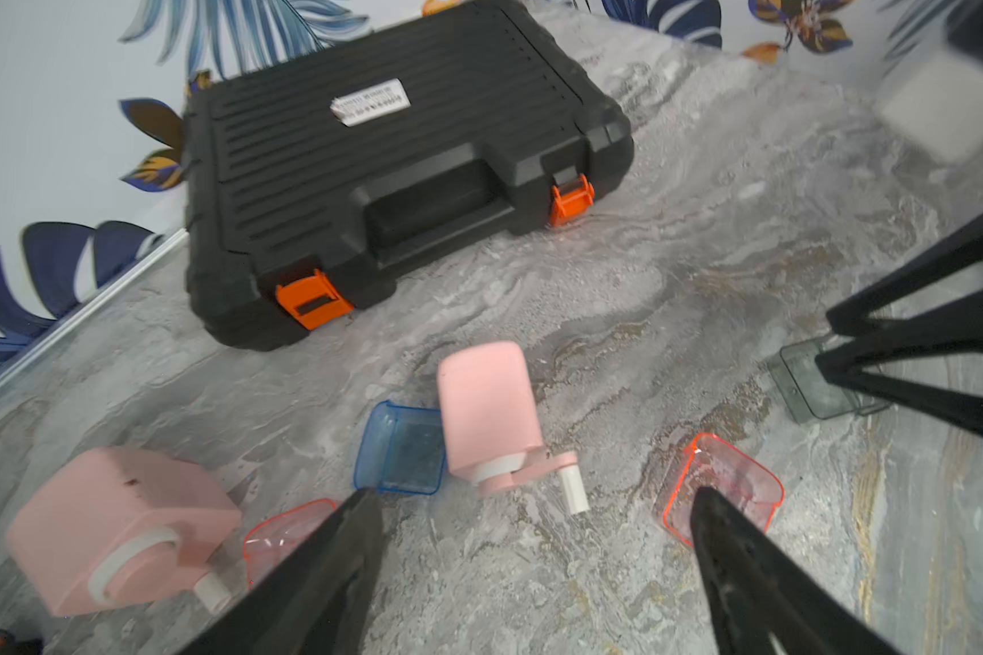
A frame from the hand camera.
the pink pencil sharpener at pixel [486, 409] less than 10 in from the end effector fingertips Yes.
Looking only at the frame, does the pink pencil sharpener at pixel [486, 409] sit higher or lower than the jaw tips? Higher.
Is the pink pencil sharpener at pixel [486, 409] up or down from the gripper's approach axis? Down.
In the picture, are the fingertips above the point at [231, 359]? No.
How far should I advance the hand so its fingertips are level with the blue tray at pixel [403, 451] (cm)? Approximately 13.8 cm.
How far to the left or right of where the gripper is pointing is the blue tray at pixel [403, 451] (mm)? 98 mm left.
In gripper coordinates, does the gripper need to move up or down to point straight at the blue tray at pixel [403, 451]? Down.
